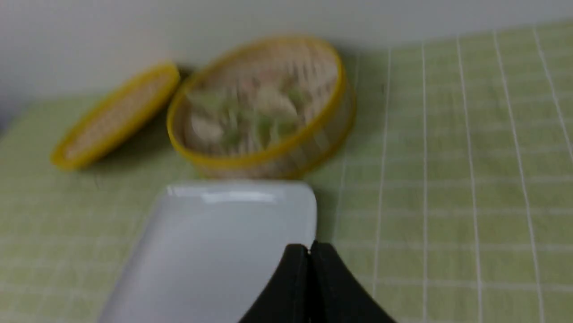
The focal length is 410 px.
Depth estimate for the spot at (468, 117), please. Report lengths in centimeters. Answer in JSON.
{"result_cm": 48.4}
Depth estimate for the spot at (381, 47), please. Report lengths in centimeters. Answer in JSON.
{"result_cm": 62.2}
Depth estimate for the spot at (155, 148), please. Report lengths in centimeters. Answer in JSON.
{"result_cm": 67.7}
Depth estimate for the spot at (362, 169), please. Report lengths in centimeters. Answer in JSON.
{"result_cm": 49.0}
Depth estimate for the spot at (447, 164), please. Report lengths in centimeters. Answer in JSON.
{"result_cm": 45.4}
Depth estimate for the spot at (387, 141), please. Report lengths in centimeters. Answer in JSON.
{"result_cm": 50.5}
